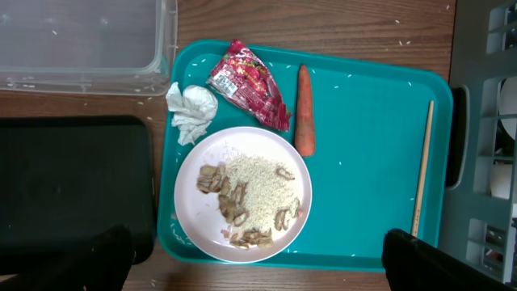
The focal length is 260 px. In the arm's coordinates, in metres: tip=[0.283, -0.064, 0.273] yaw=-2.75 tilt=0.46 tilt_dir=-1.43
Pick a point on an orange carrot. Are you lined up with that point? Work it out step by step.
Orange carrot: pixel (304, 133)
Spot straight below the gripper: (234, 169)
Offset right in the picture ~ 0.094 m
Offset up in the picture ~ 0.049 m
Picture right, in the arm's axes = (cos(yaw), sin(yaw)) = (cos(-2.75), sin(-2.75)) = (-0.924, -0.382)
Picture up, in the arm's axes = (-sin(yaw), cos(yaw)) = (0.382, -0.924)
Move = offset right * picture right + offset up * picture up = 0.094 * (-0.924, -0.382) + 0.049 * (0.382, -0.924) = (-0.068, -0.081) m
Target = tip + move = (0.283, -0.064) + (-0.068, -0.081) = (0.215, -0.145) m
Length of the move = sqrt((-0.068)**2 + (-0.081)**2) = 0.106 m
Lined up (within 0.02 m)? 0.106 >= 0.02, so no
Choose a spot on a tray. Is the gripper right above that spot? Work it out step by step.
Tray: pixel (372, 96)
Spot straight below the gripper: (234, 169)
Offset right in the picture ~ 0.207 m
Offset up in the picture ~ 0.107 m
Picture right, in the arm's axes = (cos(yaw), sin(yaw)) = (cos(-2.75), sin(-2.75)) = (-0.924, -0.382)
Picture up, in the arm's axes = (-sin(yaw), cos(yaw)) = (0.382, -0.924)
Move = offset right * picture right + offset up * picture up = 0.207 * (-0.924, -0.382) + 0.107 * (0.382, -0.924) = (-0.150, -0.178) m
Target = tip + move = (0.283, -0.064) + (-0.150, -0.178) = (0.133, -0.242) m
Length of the move = sqrt((-0.150)**2 + (-0.178)**2) = 0.233 m
Lined up (within 0.02 m)? 0.233 >= 0.02, so no
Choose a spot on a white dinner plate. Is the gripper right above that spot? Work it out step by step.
White dinner plate: pixel (246, 141)
Spot straight below the gripper: (234, 169)
Offset right in the picture ~ 0.017 m
Offset up in the picture ~ 0.039 m
Picture right, in the arm's axes = (cos(yaw), sin(yaw)) = (cos(-2.75), sin(-2.75)) = (-0.924, -0.382)
Picture up, in the arm's axes = (-sin(yaw), cos(yaw)) = (0.382, -0.924)
Move = offset right * picture right + offset up * picture up = 0.017 * (-0.924, -0.382) + 0.039 * (0.382, -0.924) = (-0.001, -0.043) m
Target = tip + move = (0.283, -0.064) + (-0.001, -0.043) = (0.282, -0.107) m
Length of the move = sqrt((-0.001)**2 + (-0.043)**2) = 0.043 m
Lined up (within 0.02 m)? 0.043 >= 0.02, so no
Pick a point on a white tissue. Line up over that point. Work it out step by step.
White tissue: pixel (192, 107)
Spot straight below the gripper: (234, 169)
Offset right in the picture ~ -0.053 m
Offset up in the picture ~ 0.080 m
Picture right, in the arm's axes = (cos(yaw), sin(yaw)) = (cos(-2.75), sin(-2.75)) = (-0.924, -0.382)
Picture up, in the arm's axes = (-sin(yaw), cos(yaw)) = (0.382, -0.924)
Move = offset right * picture right + offset up * picture up = -0.053 * (-0.924, -0.382) + 0.080 * (0.382, -0.924) = (0.080, -0.054) m
Target = tip + move = (0.283, -0.064) + (0.080, -0.054) = (0.363, -0.118) m
Length of the move = sqrt(0.080**2 + (-0.054)**2) = 0.097 m
Lined up before the move (within 0.02 m)? 0.097 >= 0.02, so no
